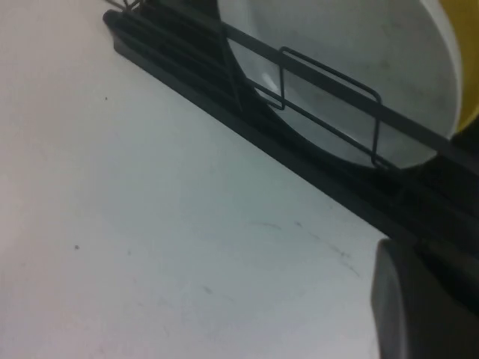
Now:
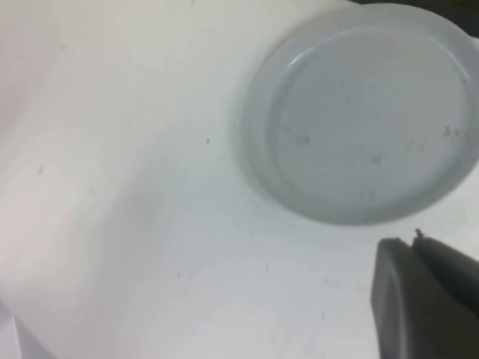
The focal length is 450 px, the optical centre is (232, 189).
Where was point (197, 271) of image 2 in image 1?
out of view
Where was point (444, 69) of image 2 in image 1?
[323, 240]
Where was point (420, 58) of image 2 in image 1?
[304, 224]
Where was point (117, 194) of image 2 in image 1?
out of view
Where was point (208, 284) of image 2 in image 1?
out of view
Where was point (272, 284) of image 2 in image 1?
out of view
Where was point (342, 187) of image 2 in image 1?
[206, 339]
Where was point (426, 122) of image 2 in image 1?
[297, 289]
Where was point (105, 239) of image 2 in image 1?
out of view
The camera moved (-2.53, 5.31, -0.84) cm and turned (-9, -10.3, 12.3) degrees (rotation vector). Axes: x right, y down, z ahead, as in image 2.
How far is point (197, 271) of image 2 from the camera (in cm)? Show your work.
Same point in image 1: out of view, so can't triangulate
Depth ~ 37.4 cm
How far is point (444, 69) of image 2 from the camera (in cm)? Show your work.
Same point in image 1: (323, 240)
Lens distortion: small
Without the rotation = (323, 240) rotated by (9, 10.3, -12.3) degrees = (412, 140)
Parallax in y = 140 - 69 = 71 px
Pixels from centre = 140 - 189 = -49 px
Depth = (focal length * move down - pixels from centre * move ahead) / parallax = (450 * 5.31 - (-49) * (-0.84)) / 71 = (2389.5 - 41.16) / 71 = 2348.34 / 71 = 33.1 cm
